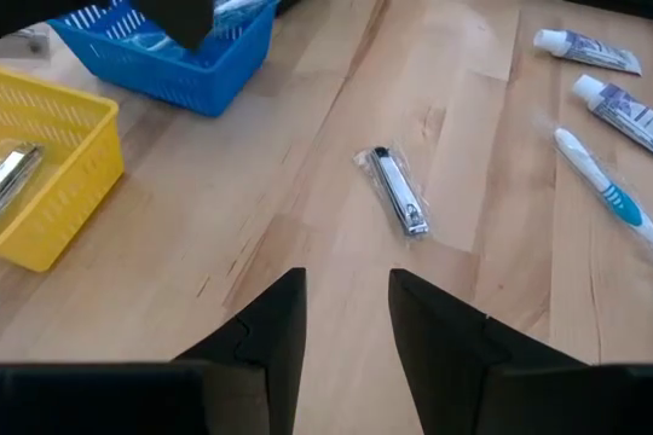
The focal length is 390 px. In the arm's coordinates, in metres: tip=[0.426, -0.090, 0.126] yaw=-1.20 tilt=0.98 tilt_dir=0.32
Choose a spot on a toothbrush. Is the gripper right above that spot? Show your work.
Toothbrush: at (619, 198)
Going straight down, the gripper lands at: (315, 392)
Error right in the picture: about 0.214 m
Error up in the picture: about 0.126 m
Picture right, in the arm's axes = (cos(yaw), sin(yaw)) = (cos(-1.20), sin(-1.20)) = (0.362, -0.932)
Picture up, in the arm's axes = (-sin(yaw), cos(yaw)) = (0.932, 0.362)
Move = error right * picture right + error up * picture up = 0.214 * (0.362, -0.932) + 0.126 * (0.932, 0.362) = (0.195, -0.154) m
Goal = tip + move = (0.426, -0.090) + (0.195, -0.154) = (0.621, -0.244) m
Length of the move = sqrt(0.195^2 + (-0.154)^2) = 0.248 m
Lined up (within 0.02 m)? 0.248 >= 0.02, so no
